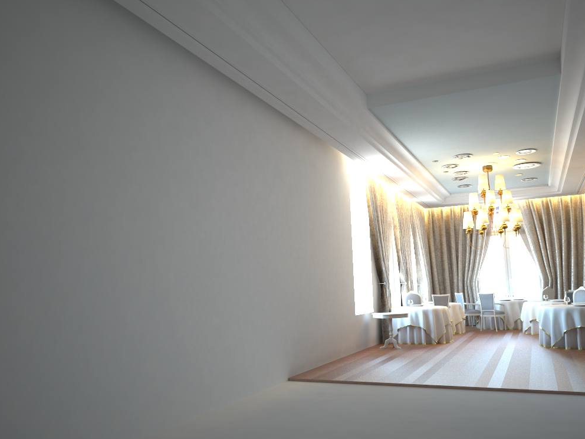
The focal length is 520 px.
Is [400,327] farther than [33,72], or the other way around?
[400,327]

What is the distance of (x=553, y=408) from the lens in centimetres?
574

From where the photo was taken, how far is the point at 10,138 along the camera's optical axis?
4008mm

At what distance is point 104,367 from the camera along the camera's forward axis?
468 centimetres

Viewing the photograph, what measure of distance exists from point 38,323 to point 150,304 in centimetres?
132

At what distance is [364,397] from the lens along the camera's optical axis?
21.7 ft

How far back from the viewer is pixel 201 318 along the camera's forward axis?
608 cm

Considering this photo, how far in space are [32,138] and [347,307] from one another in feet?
25.3

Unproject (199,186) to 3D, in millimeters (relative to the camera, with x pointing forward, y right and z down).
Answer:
(6276, -1115, -400)

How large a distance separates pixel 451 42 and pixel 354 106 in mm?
1945

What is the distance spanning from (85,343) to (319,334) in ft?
17.6

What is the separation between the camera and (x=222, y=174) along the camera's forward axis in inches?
266

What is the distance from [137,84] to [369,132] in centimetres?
523

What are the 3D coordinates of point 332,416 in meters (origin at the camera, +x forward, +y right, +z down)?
(5.68, 0.43, 2.14)

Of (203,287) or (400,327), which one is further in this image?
(400,327)

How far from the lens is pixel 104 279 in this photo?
4.76 metres

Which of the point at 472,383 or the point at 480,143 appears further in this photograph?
the point at 480,143

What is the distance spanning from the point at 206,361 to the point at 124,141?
8.80 ft

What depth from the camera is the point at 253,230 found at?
740 cm

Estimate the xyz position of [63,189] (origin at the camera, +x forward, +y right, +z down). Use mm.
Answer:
(4426, -1942, -257)

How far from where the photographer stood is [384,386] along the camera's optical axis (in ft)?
24.1

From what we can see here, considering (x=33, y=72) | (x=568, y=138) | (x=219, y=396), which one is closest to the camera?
(x=33, y=72)

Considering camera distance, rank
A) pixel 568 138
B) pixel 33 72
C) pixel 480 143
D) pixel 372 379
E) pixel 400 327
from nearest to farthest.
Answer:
pixel 33 72, pixel 372 379, pixel 568 138, pixel 480 143, pixel 400 327
